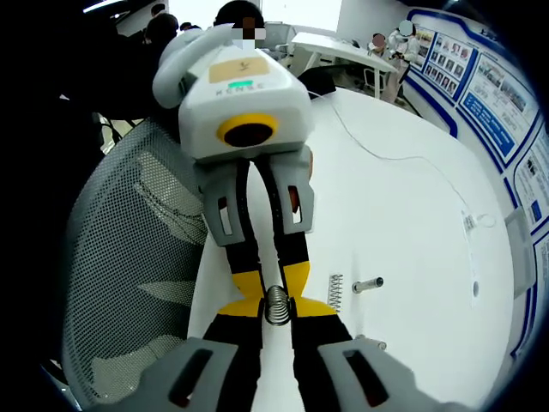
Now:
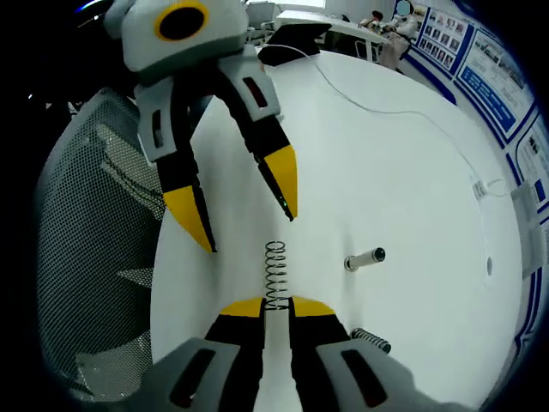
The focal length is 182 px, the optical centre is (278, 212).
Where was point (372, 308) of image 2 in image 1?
[372, 322]
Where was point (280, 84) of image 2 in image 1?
hidden
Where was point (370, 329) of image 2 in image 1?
[372, 337]
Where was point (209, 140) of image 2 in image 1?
hidden
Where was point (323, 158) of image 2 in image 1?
[340, 203]
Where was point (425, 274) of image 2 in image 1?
[415, 297]
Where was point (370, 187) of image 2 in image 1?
[374, 228]
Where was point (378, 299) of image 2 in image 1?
[377, 315]
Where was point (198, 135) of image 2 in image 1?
hidden
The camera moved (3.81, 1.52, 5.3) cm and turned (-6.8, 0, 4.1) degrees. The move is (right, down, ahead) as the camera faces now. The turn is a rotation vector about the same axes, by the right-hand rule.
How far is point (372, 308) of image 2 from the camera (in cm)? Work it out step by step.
Same point in image 1: (372, 322)
Lens distortion: too large to triangulate
Estimated depth ≈ 15.6 cm
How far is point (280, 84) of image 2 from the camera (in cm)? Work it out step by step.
Same point in image 1: hidden, so can't triangulate
Estimated depth ≈ 29.7 cm
